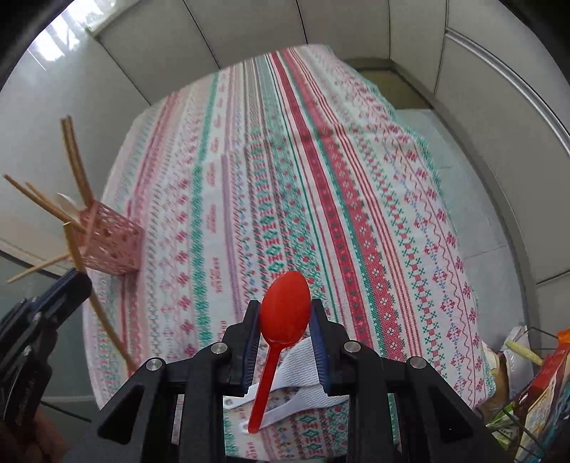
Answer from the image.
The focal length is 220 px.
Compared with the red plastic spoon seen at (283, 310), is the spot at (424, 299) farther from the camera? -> Yes
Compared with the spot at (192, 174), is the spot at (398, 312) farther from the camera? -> No
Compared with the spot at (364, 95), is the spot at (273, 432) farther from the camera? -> No
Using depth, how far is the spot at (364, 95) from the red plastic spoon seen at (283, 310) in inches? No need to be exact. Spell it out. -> Fourteen inches
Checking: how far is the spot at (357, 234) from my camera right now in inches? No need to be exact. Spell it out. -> Nine inches
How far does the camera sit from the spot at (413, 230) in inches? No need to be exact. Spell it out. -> Eight inches
